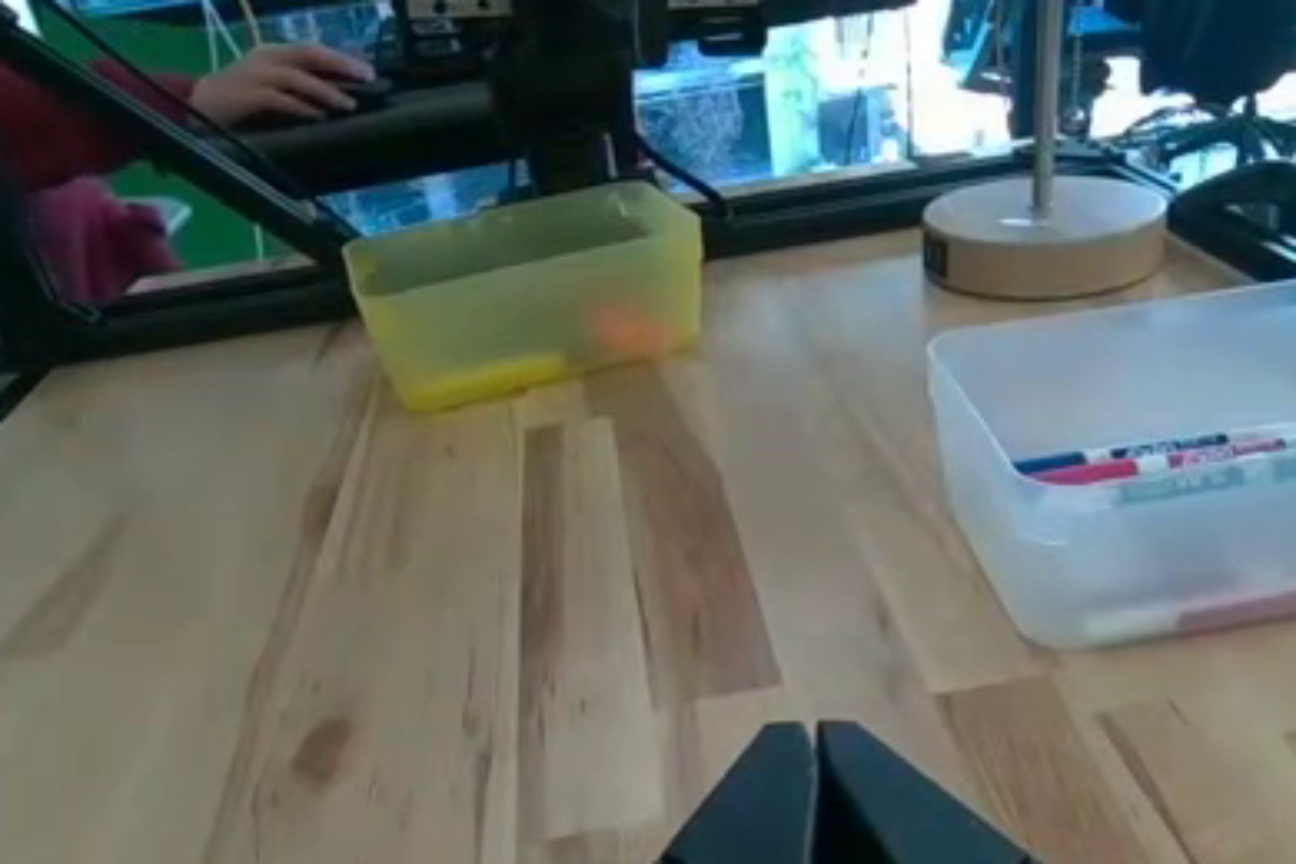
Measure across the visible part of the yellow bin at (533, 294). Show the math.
Real span: about 17.5 cm
Opposite edges: (372, 331), (699, 257)
Span in the image = sqrt((699 - 372)^2 + (331 - 257)^2) = 335 px
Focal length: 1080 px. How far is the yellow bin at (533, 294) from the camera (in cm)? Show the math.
Distance from the camera = focal length * real span / span in the image = 1080 * 17.5 / 335 = 56.4 cm
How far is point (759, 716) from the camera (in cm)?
34.2
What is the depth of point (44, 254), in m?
0.698
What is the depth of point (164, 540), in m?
0.487
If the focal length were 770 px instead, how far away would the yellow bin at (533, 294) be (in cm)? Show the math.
Distance from the camera = focal length * real span / span in the image = 770 * 17.5 / 335 = 40.2 cm
